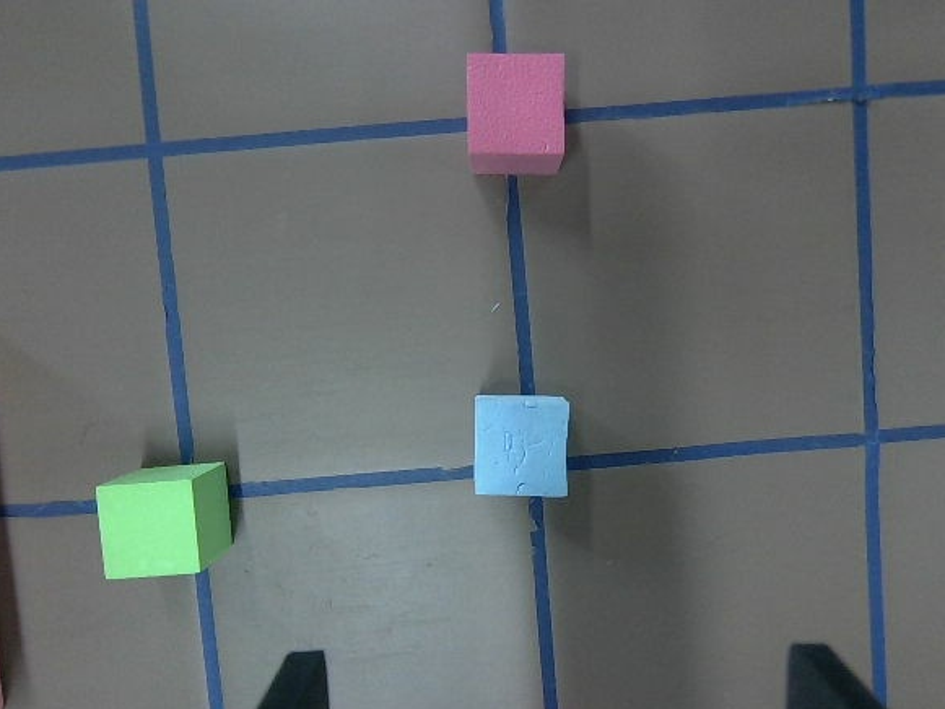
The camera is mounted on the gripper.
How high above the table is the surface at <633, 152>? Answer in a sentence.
It's 0.000 meters up.
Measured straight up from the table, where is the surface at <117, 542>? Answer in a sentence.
Its height is 0.073 meters.
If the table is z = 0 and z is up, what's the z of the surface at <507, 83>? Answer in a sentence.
It's 0.061 meters up.
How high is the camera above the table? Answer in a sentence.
The camera is at 0.526 meters.
